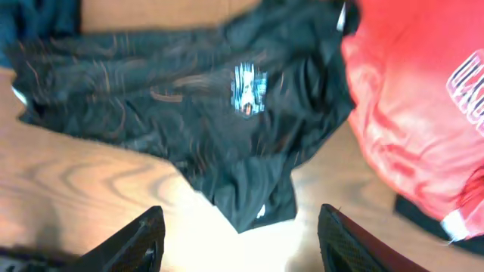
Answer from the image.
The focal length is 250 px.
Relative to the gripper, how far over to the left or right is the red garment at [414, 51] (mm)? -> 231 millimetres right.
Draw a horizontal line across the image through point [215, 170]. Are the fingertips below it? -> Yes.
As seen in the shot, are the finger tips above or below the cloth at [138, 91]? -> The finger tips appear below the cloth at [138, 91] in the shot.
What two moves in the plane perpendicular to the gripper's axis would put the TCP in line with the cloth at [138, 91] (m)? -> Shift 0.187 metres left and 0.041 metres down.
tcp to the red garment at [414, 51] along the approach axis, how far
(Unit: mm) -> About 271 millimetres.
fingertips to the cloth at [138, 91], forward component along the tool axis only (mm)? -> About 366 millimetres along the axis.
